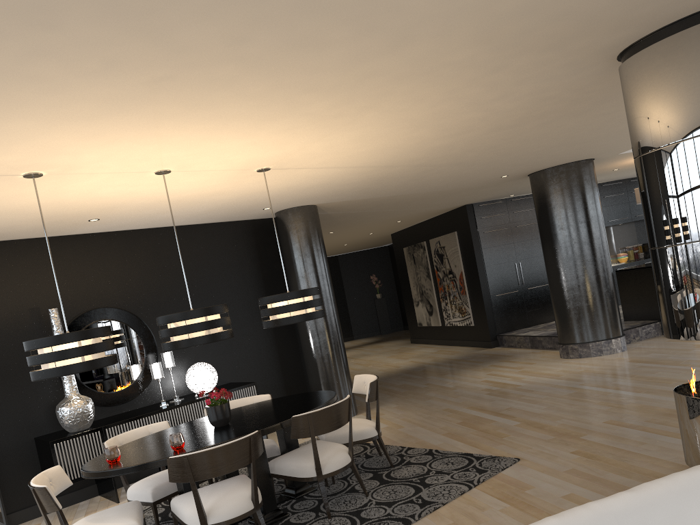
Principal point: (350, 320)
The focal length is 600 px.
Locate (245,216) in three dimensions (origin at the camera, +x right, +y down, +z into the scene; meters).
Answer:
(-1.29, -1.29, 7.46)

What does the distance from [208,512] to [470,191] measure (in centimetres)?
697

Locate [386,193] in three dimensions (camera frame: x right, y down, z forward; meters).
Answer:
(0.48, -1.65, 7.89)

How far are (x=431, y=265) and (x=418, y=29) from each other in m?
10.3

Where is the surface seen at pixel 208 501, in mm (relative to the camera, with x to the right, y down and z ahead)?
(-918, 1178, 3925)

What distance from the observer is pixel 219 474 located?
3.79 meters

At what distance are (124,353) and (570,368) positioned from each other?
5.62 m

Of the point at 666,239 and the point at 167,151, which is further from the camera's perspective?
the point at 167,151

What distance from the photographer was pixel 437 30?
2.89 m

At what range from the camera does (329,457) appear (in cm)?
448

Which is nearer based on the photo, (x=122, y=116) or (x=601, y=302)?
(x=122, y=116)

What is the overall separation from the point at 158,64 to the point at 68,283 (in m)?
4.27

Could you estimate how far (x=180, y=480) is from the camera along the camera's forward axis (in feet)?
12.3

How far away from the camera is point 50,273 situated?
6.20m

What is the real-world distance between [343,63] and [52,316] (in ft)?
13.5

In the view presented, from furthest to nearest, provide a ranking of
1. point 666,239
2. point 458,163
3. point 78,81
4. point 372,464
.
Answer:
point 458,163
point 372,464
point 666,239
point 78,81

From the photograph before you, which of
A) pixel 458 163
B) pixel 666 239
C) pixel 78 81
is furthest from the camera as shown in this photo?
pixel 458 163

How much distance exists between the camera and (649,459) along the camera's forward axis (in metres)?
4.32

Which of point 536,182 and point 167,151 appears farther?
point 536,182

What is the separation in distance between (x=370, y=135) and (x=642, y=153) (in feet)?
6.29

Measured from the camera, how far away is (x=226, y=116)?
3539 mm

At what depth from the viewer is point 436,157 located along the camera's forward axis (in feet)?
19.9

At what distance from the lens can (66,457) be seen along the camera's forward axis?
5.60m
